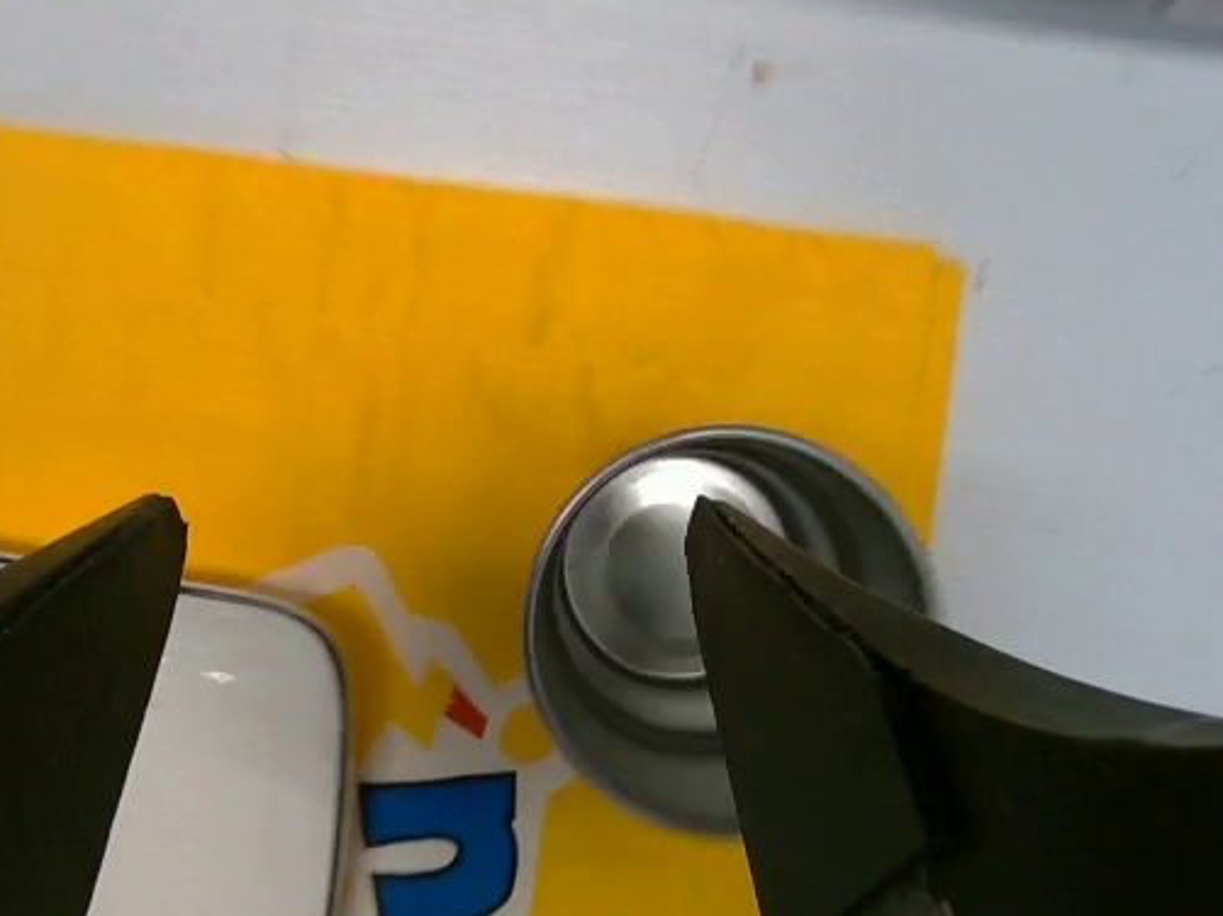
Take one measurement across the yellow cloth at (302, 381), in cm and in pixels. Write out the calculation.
Physical size ≈ 11.0 cm
Endpoints: (279, 567), (330, 171)
Size in pixels = √((330 - 279)² + (567 - 171)²) = 399 px
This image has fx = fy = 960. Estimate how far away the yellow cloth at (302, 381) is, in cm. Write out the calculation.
Distance from the camera = focal length × physical size / size in pixels = 960 × 11.0 / 399 = 26.5 cm
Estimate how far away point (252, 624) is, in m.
0.24
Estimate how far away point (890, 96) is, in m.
0.25
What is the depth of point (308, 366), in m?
0.26
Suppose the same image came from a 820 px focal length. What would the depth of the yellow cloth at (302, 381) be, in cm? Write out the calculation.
Distance from the camera = focal length × physical size / size in pixels = 820 × 11.0 / 399 = 22.6 cm
